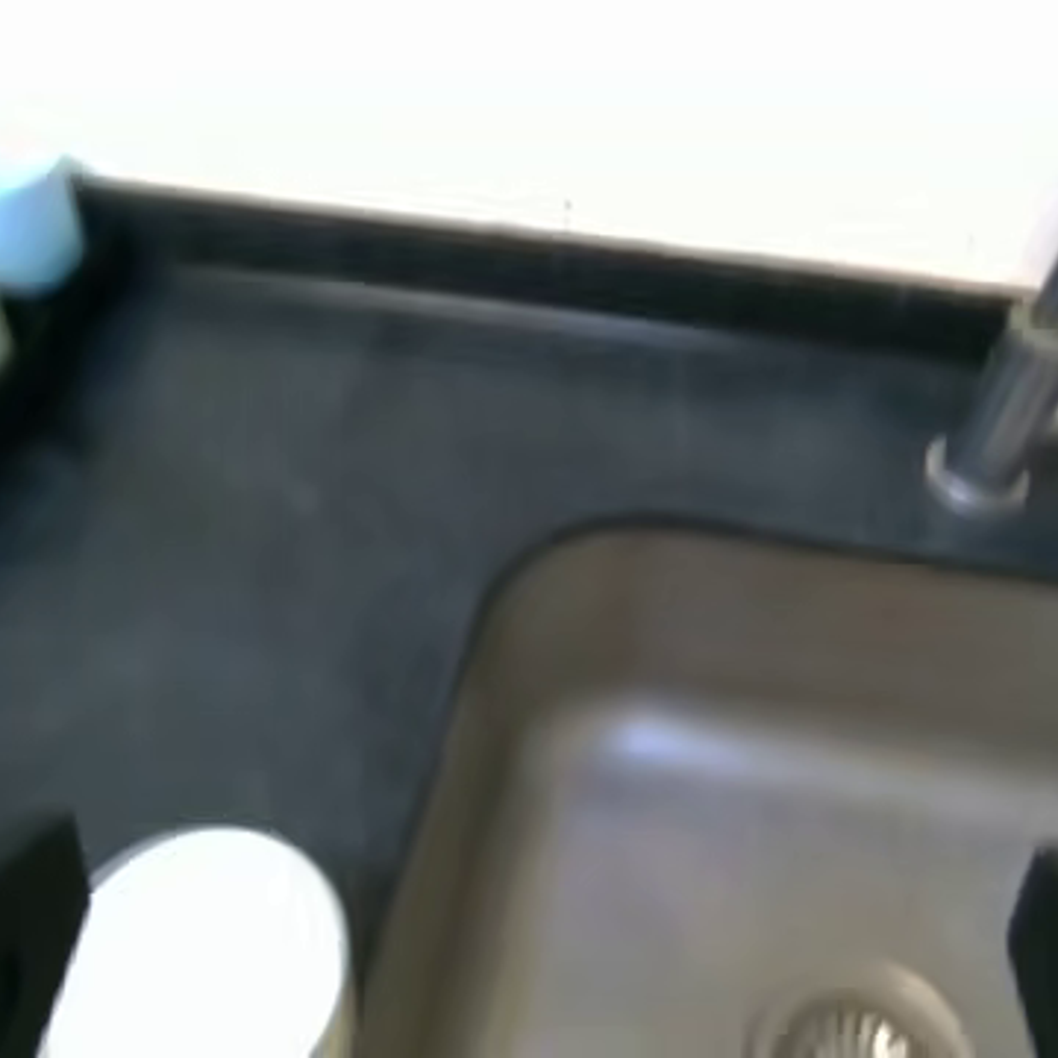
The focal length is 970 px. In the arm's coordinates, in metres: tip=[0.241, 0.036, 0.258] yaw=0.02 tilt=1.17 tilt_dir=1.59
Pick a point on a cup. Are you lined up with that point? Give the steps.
Cup: at (201, 941)
Where the gripper would land if lowered straight down: below the image
Error right in the image ~ -0.090 m
Error up in the image ~ 0.036 m
Image right, in the arm's axes = (cos(yaw), sin(yaw)) = (cos(0.02), sin(0.02)) = (1.000, 0.020)
Image up, in the arm's axes = (-sin(yaw), cos(yaw)) = (-0.020, 1.000)
Move = error right * image right + error up * image up = -0.090 * (1.000, 0.020) + 0.036 * (-0.020, 1.000) = (-0.091, 0.034) m
Target = tip + move = (0.241, 0.036) + (-0.091, 0.034) = (0.150, 0.070) m
Distance to move = sqrt((-0.091)**2 + 0.034**2) = 0.097 m
Lined up (within 0.02 m)? 0.097 >= 0.02, so no
